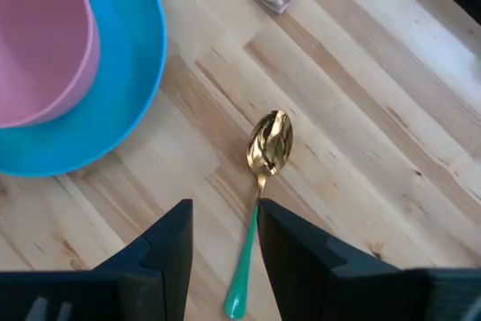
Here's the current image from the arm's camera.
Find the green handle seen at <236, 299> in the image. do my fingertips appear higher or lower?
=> The fingertips are higher in the image.
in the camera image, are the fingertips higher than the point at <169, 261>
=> Yes.
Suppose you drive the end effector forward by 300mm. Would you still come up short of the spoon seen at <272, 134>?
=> No
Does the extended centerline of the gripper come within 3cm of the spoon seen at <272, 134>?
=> No
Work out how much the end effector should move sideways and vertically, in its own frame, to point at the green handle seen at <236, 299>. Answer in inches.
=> To center the green handle seen at <236, 299> on the tool axis, the gripper moves 1.0in to the right and 6.8in down.
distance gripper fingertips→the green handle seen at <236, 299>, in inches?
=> The green handle seen at <236, 299> sits 8.4in from the gripper's fingertips.
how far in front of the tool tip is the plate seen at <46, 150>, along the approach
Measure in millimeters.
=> The approach-axis offset between the TCP and the plate seen at <46, 150> is 186mm.
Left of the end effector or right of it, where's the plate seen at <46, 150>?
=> To reach the plate seen at <46, 150>, the hand has to go left.
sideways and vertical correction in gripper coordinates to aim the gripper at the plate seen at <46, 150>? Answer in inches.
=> The in-plane displacement from the gripper axis to the plate seen at <46, 150> amounts to 6.7in to the left and 1.5in down.
